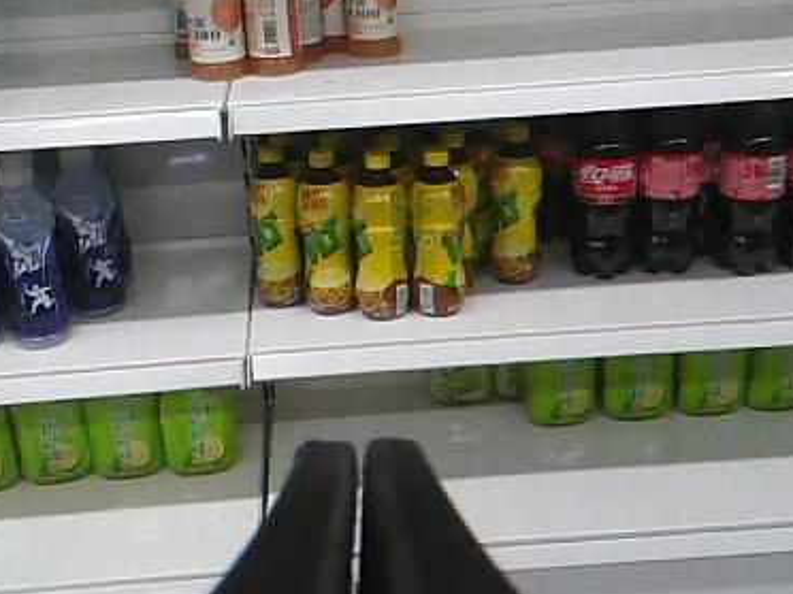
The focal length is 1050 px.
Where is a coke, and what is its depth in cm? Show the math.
Pixel: (606, 154)
Endpoints: (573, 192), (633, 196)
Apparent size = sqrt((633 - 573)^2 + (196 - 192)^2) = 60 px
Physical size ≈ 6.2 cm
Distance from the camera = focal length * physical size / apparent size = 1050 * 6.2 / 60 = 108.5 cm
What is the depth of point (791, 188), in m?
1.111
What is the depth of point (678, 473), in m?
1.189
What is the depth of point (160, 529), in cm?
115.4
